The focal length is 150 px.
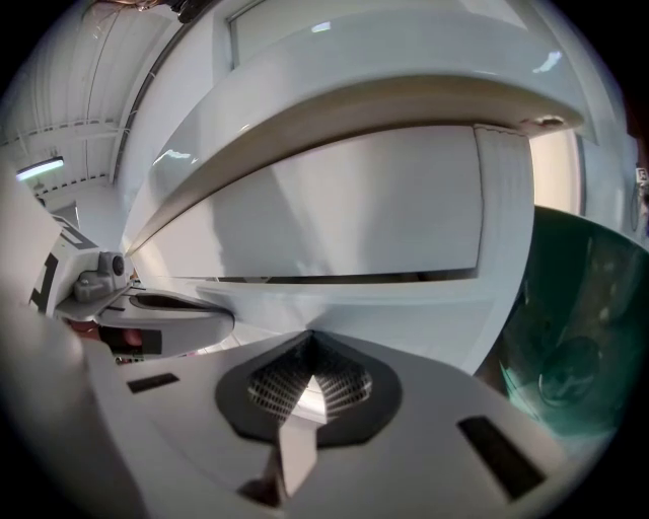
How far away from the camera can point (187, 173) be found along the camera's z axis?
82mm
